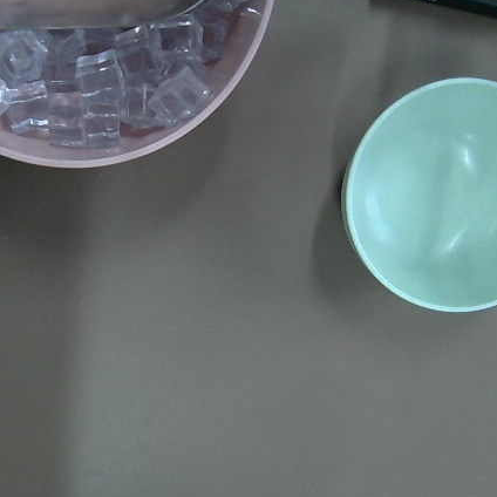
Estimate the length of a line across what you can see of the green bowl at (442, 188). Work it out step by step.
Physical span ≈ 13.3 cm
Opposite edges: (442, 81), (442, 310)
Span in pixels = 310 - 81 = 229 px
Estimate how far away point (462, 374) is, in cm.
37.8
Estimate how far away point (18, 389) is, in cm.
37.0
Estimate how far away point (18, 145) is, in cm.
28.4
